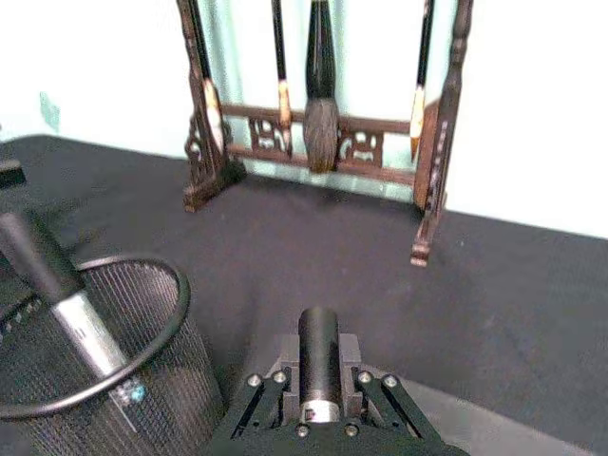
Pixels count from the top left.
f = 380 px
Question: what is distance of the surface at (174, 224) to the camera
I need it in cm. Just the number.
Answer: 39.8

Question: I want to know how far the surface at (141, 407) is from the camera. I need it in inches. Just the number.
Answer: 5.7

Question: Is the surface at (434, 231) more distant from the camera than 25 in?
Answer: No

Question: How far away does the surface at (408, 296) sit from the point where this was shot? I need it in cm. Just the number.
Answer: 28.5

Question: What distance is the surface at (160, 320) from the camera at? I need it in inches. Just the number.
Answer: 8.3

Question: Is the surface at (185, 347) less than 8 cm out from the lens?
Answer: No

